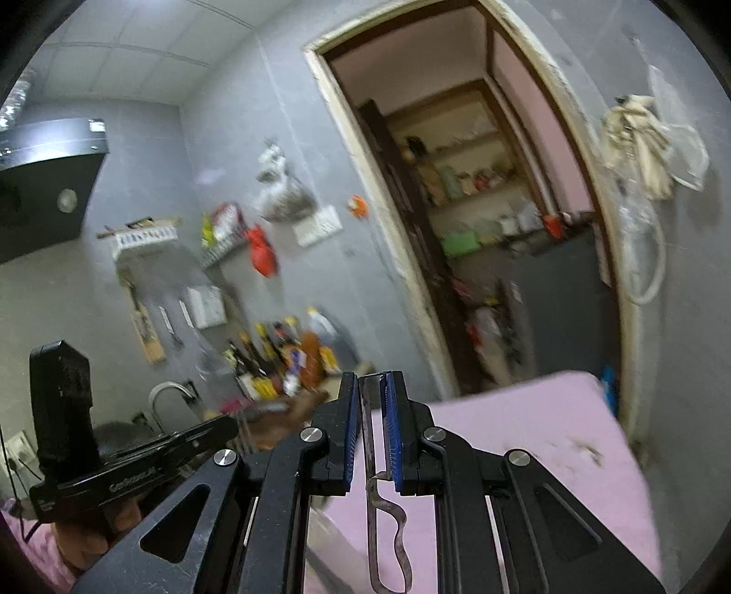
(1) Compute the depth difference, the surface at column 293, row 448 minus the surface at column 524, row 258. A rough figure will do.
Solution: approximately -94 cm
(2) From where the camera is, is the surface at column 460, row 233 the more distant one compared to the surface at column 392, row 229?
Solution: yes
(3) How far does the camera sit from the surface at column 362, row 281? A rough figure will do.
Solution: approximately 91 cm
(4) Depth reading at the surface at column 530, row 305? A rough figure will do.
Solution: approximately 105 cm
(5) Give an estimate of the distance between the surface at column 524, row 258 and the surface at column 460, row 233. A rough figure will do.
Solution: approximately 92 cm
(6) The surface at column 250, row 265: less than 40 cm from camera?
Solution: no
